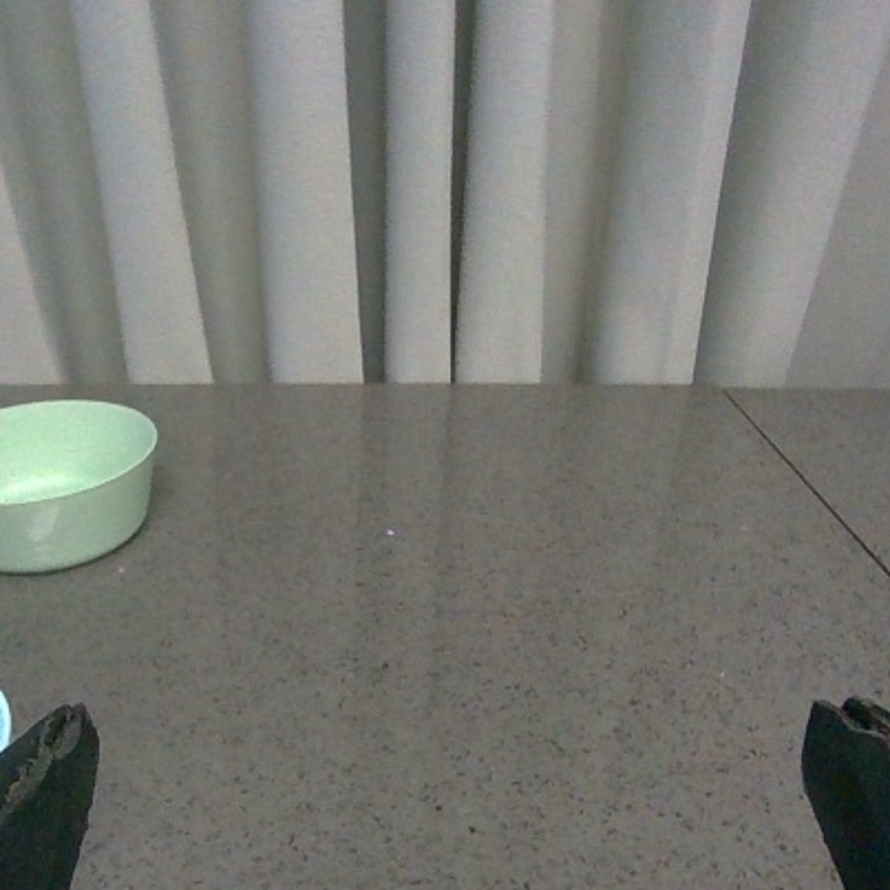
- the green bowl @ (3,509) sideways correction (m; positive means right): -0.16
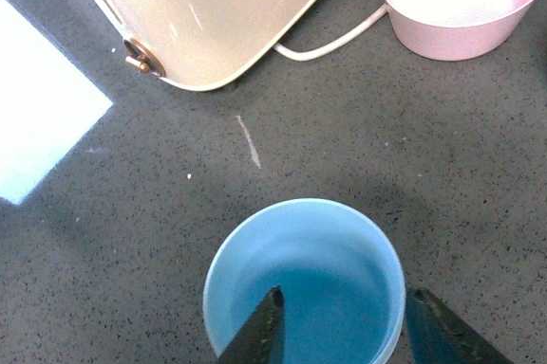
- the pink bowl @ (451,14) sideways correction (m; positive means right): +0.11
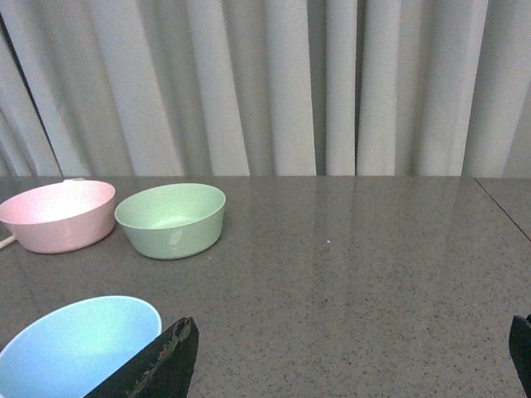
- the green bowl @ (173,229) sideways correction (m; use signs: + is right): -0.15
